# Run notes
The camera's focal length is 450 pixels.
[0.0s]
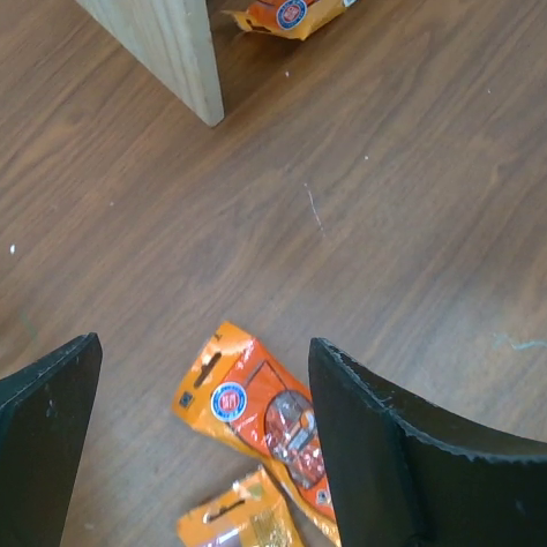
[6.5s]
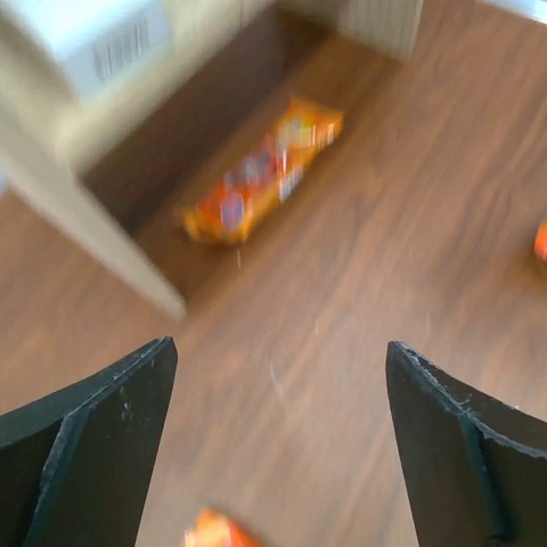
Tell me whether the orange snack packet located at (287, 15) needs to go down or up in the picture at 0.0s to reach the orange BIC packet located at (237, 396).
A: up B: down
B
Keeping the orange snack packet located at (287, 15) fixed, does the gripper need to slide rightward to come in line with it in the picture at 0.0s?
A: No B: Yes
B
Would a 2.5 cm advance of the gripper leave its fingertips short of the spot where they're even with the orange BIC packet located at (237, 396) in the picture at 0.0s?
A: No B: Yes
B
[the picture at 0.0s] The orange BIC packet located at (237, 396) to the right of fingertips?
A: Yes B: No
A
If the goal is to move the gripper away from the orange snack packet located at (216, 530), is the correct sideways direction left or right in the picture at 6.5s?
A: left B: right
B
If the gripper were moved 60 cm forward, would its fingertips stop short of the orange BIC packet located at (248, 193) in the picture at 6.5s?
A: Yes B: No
B
